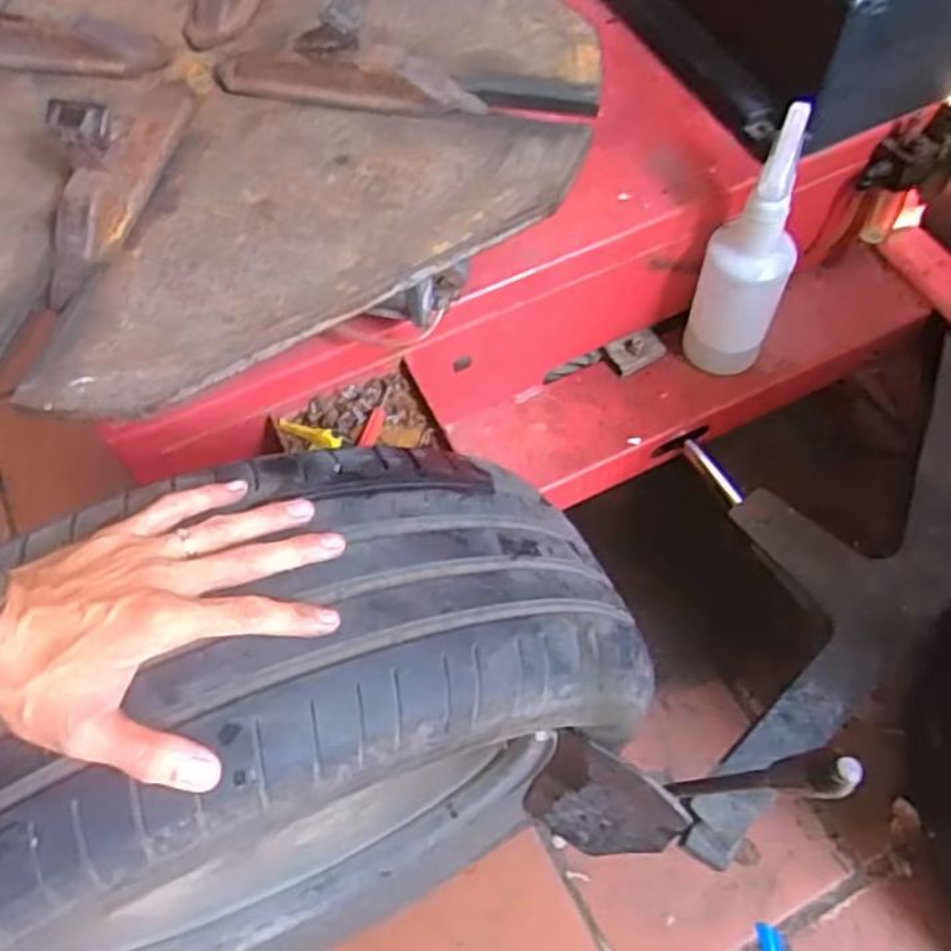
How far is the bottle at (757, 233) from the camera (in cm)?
84.3
